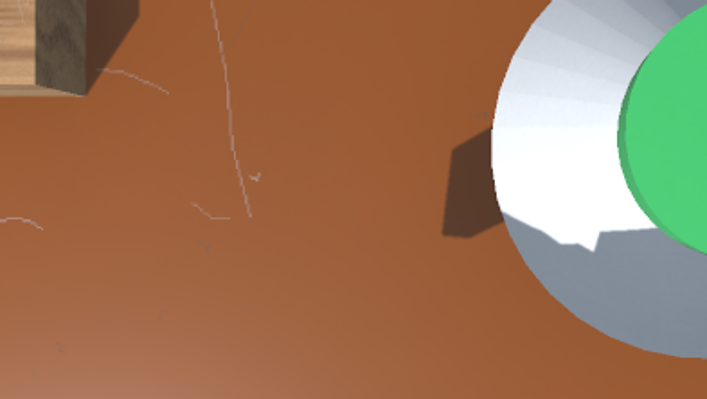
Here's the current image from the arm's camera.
Please estimate how far the surface at (99, 76) lies from the surface at (492, 272). A rough figure will do. Don't use digits.
Eleven centimetres.
please estimate depth for the surface at (599, 74)
A rough figure will do. Don't use digits.
Sixteen centimetres.
How far away from the viewer does the surface at (26, 387) sit? A rough figure will do. Don't use digits.
Thirty-one centimetres.
So how far away from us is the surface at (229, 248) in this picture? A rough figure will do. Don't use digits.
Thirty centimetres.
